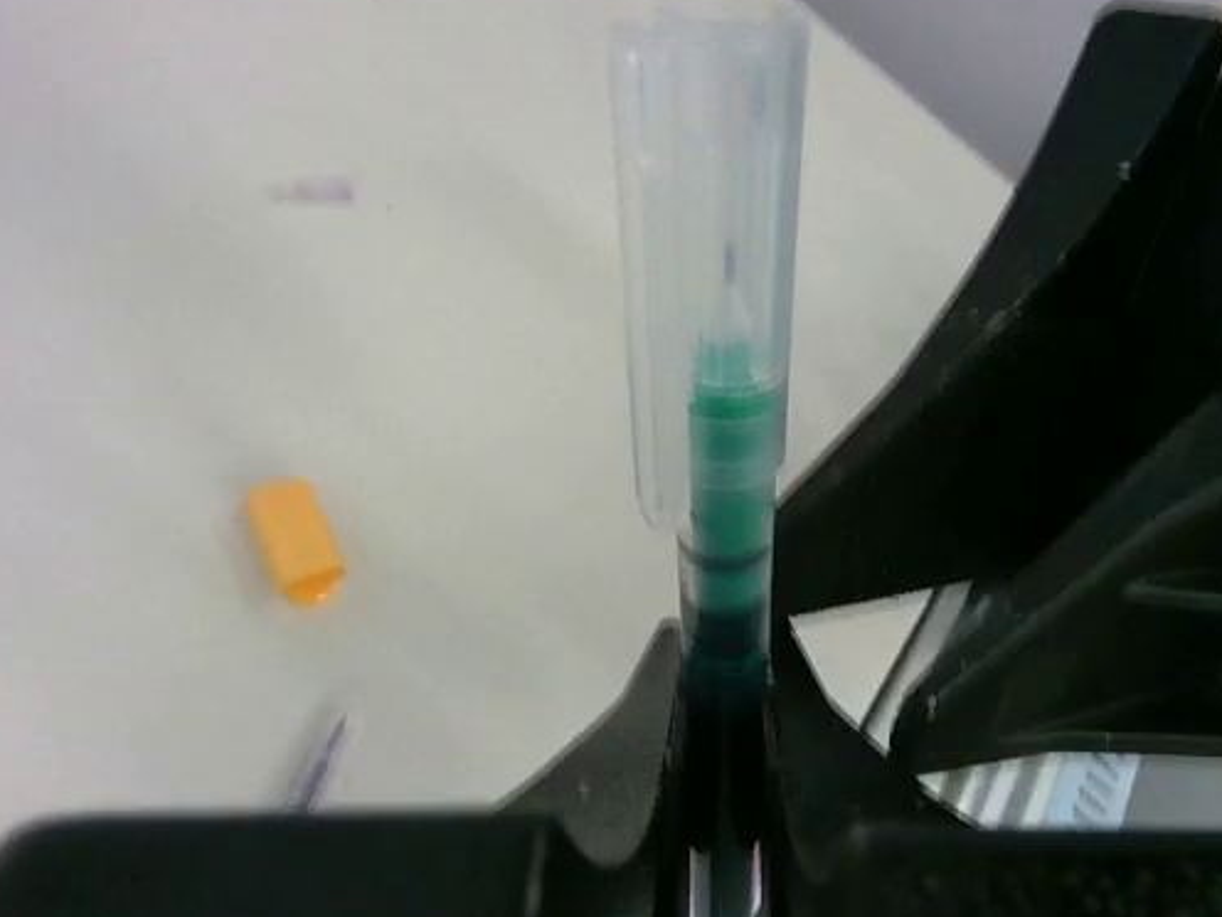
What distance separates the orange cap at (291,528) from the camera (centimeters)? I'd say 33.5 cm.
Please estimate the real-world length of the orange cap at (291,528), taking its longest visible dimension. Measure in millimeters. Around 45 mm, longest side.
